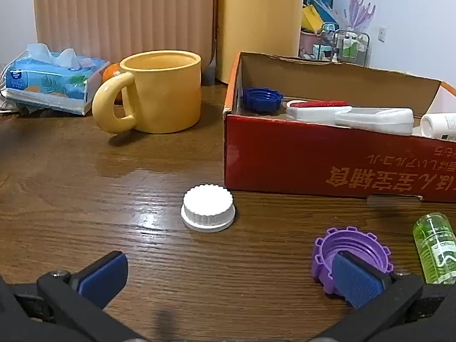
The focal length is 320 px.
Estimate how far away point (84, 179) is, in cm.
28.2
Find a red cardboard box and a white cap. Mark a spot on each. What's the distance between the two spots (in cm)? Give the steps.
Red cardboard box: at (271, 154), depth ≈ 25.1 cm
White cap: at (206, 209), depth ≈ 23.2 cm
Difference across the image ≈ 6.4 cm
Depth difference = 25.1 - 23.2 = 1.9 cm
Distance = sqrt(difference across the image^2 + depth difference^2) = sqrt(6.4^2 + 1.9^2) = 6.7 cm
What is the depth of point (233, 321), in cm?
17.4
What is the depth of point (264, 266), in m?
0.210
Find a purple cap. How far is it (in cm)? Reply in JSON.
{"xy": [359, 244], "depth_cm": 21.0}
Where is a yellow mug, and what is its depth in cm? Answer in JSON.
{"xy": [161, 82], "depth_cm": 32.5}
